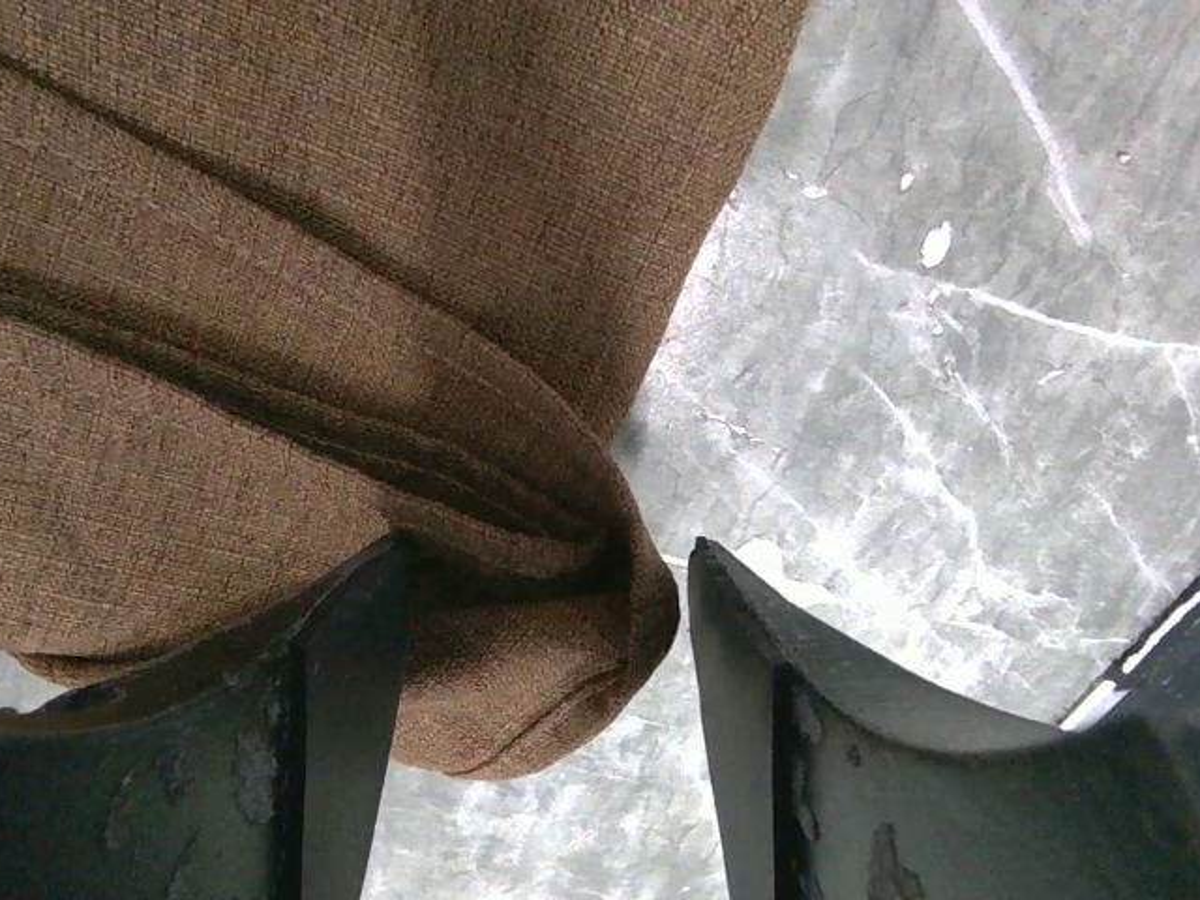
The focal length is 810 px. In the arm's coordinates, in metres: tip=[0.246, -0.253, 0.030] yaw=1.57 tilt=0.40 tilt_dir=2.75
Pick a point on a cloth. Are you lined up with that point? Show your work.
Cloth: pixel (239, 257)
Where the gripper would land: (549, 550)
Offset right in the picture ≈ -0.047 m
Offset up in the picture ≈ 0.054 m
Picture right, in the arm's axes = (cos(yaw), sin(yaw)) = (cos(1.57), sin(1.57)) = (0.001, 1.000)
Picture up, in the arm's axes = (-sin(yaw), cos(yaw)) = (-1.000, 0.001)
Move = offset right × picture right + offset up × picture up = -0.047 × (0.001, 1.000) + 0.054 × (-1.000, 0.001) = (-0.054, -0.047) m
Target = tip + move = (0.246, -0.253) + (-0.054, -0.047) = (0.192, -0.300) m
Distance to move = √((-0.054)² + (-0.047)²) = 0.072 m
Lined up (within 0.02 m)? 0.072 ≥ 0.02, so no
